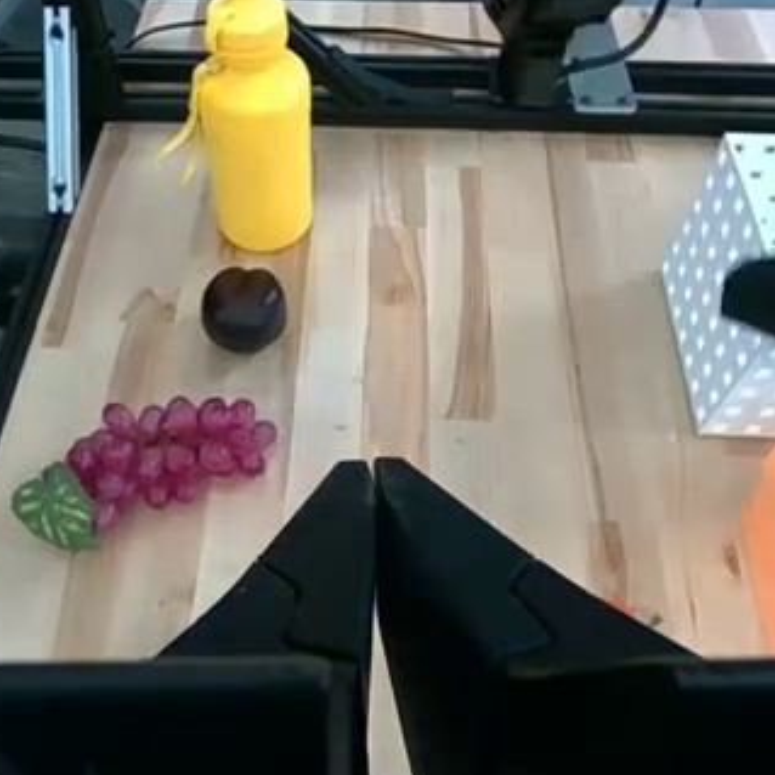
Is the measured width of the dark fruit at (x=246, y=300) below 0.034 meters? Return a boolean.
False
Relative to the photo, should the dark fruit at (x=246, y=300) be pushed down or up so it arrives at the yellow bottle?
up
